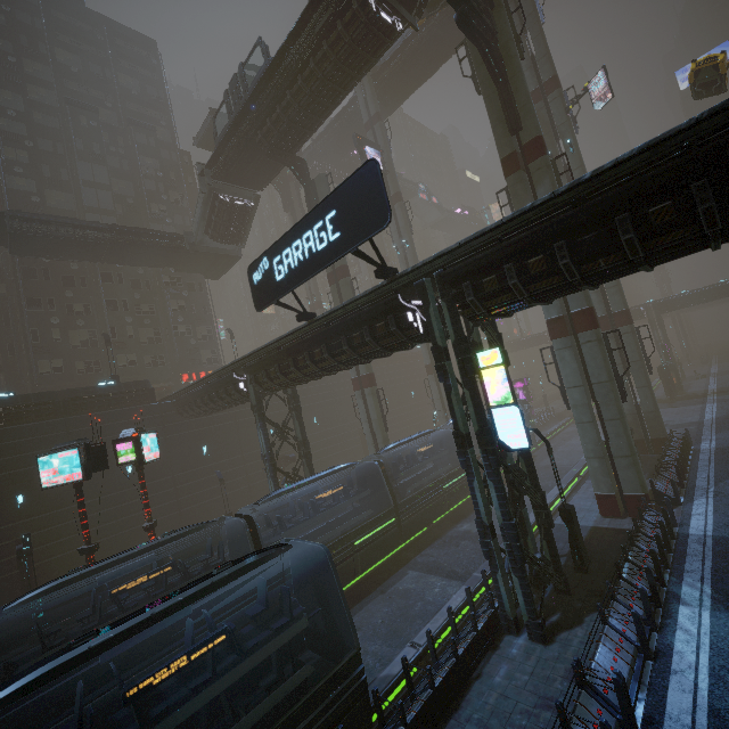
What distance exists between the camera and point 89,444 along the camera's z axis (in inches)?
609

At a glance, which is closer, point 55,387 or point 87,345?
point 55,387

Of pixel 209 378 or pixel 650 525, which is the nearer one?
pixel 650 525

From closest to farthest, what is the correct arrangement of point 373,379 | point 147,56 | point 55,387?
point 373,379 → point 55,387 → point 147,56

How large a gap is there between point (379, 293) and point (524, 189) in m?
11.5

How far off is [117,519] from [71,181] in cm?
3557

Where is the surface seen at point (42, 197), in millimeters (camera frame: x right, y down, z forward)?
(-31505, -16338, 35688)

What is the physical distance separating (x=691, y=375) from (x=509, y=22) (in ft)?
198

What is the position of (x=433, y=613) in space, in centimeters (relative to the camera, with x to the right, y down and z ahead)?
(294, 1062, 1555)

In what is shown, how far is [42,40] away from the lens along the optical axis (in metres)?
40.2

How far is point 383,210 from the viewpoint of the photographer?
32.9 feet

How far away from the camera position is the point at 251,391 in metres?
21.9

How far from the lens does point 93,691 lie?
10.8 metres

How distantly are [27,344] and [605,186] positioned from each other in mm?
43030

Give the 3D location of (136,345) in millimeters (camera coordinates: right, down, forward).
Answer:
(-24064, -1980, 38406)

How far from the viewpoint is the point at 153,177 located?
143ft

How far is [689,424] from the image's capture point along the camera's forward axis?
3050cm

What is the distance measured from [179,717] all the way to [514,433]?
10.1 meters

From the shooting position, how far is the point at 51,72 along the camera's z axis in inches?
1564

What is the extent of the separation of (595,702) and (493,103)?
24.6 metres

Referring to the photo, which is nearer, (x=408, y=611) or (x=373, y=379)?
(x=408, y=611)

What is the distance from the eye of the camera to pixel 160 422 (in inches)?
1160

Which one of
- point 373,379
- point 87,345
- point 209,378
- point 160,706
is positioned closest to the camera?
point 160,706
